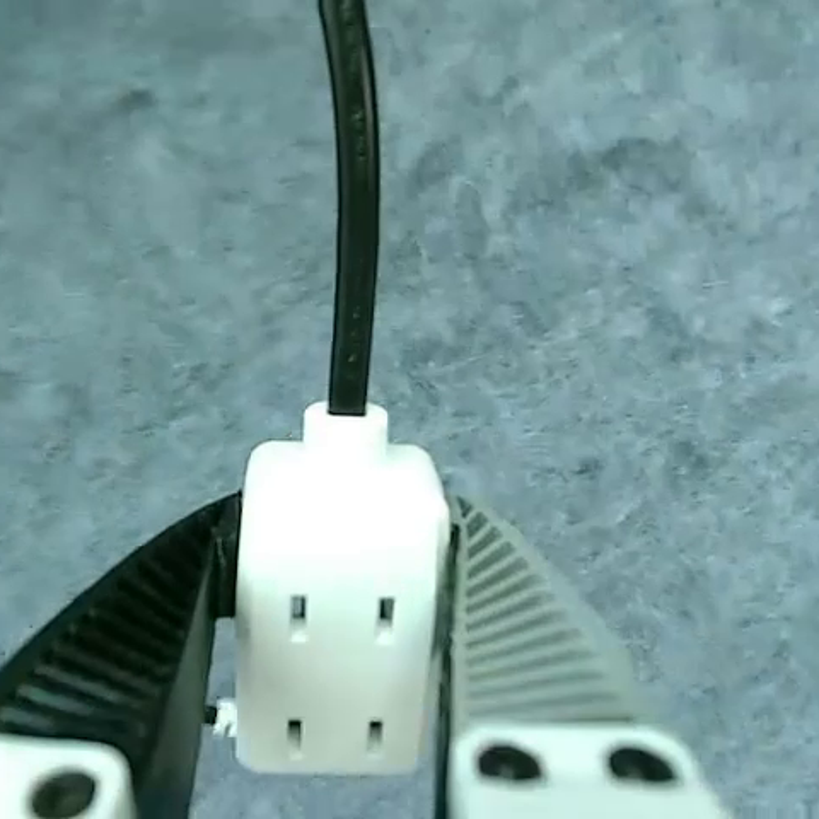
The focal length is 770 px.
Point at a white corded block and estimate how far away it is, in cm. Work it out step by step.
Location: (345, 512)
Endpoints: (332, 773), (349, 417)
Size in pixels = sqrt((349 - 332)**2 + (773 - 417)**2) = 356 px
Real size ~ 5.5 cm
Depth = focal length * real size / size in pixels = 770 * 5.5 / 356 = 11.9 cm
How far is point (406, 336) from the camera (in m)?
0.18
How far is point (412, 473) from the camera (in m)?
0.12
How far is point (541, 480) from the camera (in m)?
0.19
